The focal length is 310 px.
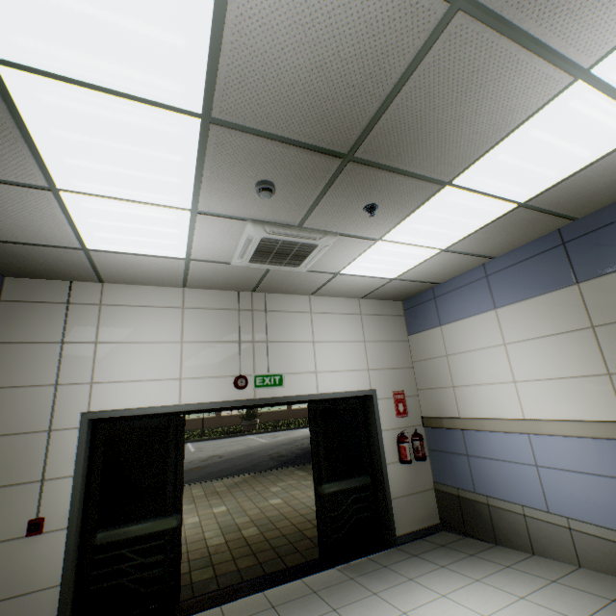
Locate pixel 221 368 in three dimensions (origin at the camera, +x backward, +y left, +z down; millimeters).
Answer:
(-4375, 1224, 854)

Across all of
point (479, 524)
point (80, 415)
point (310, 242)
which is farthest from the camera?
point (479, 524)

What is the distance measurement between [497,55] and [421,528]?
586 cm

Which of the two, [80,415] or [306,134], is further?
[80,415]

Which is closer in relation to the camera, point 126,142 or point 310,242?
point 126,142

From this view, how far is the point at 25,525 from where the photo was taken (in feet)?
10.4

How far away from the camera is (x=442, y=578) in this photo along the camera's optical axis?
3.47m

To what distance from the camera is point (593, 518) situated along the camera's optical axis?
3246 mm

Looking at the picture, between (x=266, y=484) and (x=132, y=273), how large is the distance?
7.20 m

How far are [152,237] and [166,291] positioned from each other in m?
1.44

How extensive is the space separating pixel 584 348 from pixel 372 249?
2550mm

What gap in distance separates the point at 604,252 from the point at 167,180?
14.1ft

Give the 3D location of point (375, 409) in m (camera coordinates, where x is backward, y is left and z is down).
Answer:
(-5.12, -1.13, 1.69)

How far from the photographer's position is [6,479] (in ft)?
10.5

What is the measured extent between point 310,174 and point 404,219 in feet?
4.14

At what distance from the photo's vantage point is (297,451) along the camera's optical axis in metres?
13.6

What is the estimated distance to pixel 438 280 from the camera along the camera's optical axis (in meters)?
5.05

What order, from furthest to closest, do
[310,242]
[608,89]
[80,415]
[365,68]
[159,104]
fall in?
[80,415] → [310,242] → [608,89] → [159,104] → [365,68]

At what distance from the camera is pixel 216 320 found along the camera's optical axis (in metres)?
4.54

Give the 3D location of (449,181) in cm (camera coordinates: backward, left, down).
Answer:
(-266, -122, -109)

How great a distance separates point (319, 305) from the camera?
17.4 feet

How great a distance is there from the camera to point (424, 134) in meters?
2.12

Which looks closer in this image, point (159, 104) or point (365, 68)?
point (365, 68)
